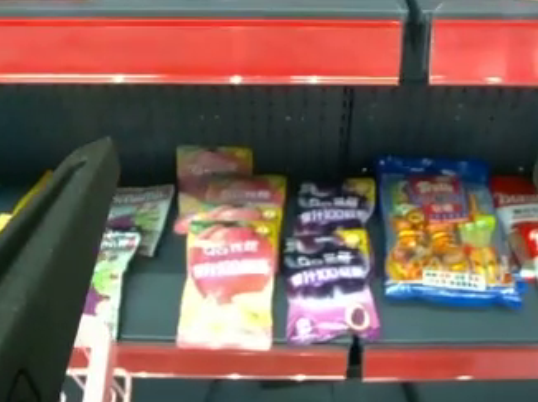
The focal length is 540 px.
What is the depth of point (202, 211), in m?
0.739
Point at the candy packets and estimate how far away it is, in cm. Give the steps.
Location: (324, 266)
Opposite edges: (282, 263), (371, 259)
Size in pixels = sqrt((371 - 282)^2 + (263 - 259)^2) = 89 px
True size ≈ 11.3 cm
Depth = focal length * true size / size in pixels = 540 * 11.3 / 89 = 68.6 cm
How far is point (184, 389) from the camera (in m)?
0.967
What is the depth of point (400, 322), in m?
0.641
